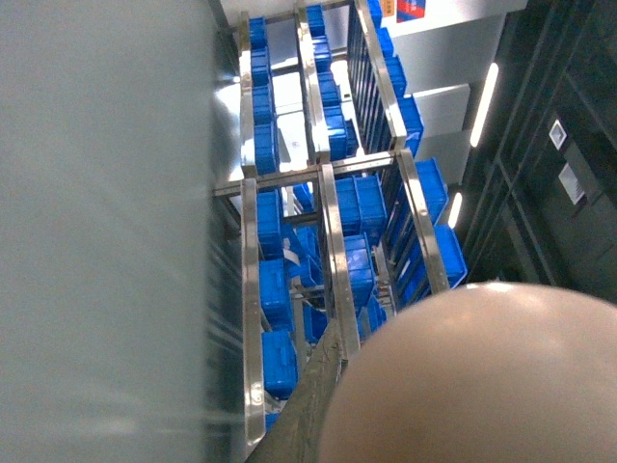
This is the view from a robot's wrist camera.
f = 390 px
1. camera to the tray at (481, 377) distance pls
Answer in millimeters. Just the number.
70
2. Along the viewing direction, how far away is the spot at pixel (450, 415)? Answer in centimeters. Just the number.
6.8
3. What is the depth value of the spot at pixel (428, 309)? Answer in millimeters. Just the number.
85
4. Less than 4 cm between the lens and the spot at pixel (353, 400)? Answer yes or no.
No
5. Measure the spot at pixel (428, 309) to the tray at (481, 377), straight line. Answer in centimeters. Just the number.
1.9
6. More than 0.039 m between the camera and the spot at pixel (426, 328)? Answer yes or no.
Yes
